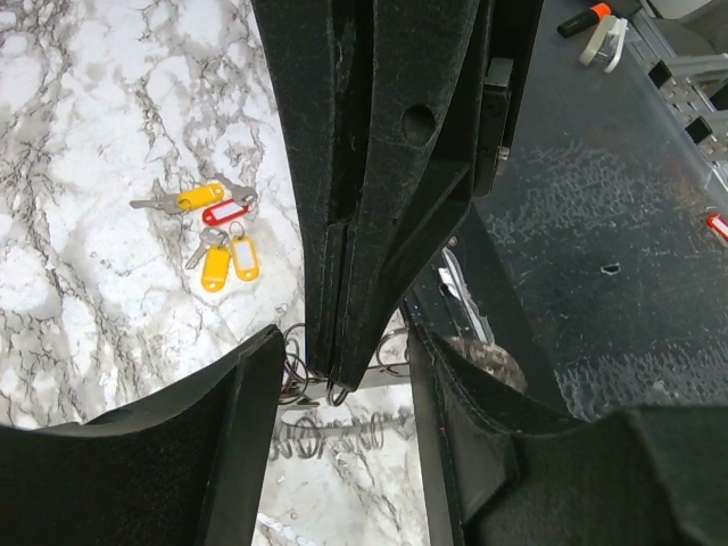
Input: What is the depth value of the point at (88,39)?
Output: Roughly 52.1 cm
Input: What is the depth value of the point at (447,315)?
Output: Roughly 46.1 cm
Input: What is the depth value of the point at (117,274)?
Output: Roughly 41.6 cm
